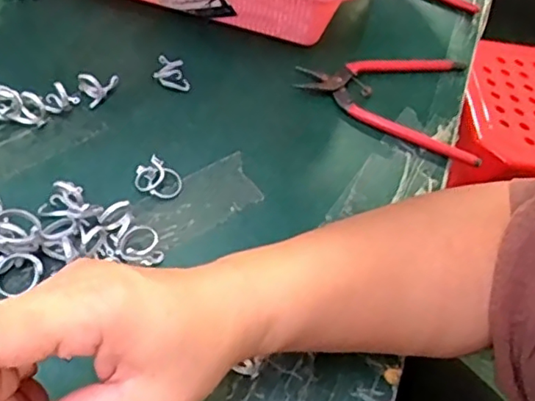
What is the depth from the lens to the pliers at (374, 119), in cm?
45.7
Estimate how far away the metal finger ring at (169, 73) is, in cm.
42.9
